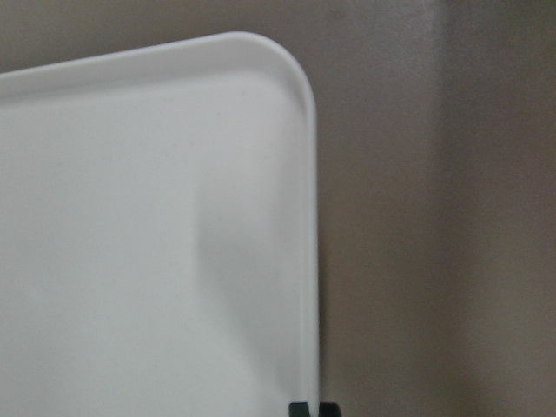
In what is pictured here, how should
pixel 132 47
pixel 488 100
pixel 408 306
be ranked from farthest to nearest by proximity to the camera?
pixel 132 47, pixel 408 306, pixel 488 100

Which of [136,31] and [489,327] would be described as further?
[136,31]

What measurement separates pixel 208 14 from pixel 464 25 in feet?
0.569

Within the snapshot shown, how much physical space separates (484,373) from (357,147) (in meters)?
0.165

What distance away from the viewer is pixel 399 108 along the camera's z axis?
25.9 cm

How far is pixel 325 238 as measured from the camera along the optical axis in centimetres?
27.5

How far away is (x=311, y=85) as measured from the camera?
273mm

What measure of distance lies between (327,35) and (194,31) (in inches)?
3.88

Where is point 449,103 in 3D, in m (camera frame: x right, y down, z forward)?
(0.106, -0.064, 0.250)

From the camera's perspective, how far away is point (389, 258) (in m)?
0.267

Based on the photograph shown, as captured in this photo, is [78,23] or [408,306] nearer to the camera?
[408,306]

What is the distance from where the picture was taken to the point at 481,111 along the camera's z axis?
0.245 metres

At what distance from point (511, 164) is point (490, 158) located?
0.040ft

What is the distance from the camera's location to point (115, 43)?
0.313 metres

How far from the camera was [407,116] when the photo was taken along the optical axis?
0.258m

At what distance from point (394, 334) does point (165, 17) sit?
0.281 metres

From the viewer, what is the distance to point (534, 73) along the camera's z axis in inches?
9.30

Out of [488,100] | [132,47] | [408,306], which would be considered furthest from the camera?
[132,47]

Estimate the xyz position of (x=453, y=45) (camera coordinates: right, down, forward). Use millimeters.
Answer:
(108, -100, 248)

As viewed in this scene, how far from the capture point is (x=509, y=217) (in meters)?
0.244

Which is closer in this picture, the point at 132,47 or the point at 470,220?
the point at 470,220

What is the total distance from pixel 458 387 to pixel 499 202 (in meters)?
0.122

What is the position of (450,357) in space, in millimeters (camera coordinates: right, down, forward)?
(111, 97, 259)
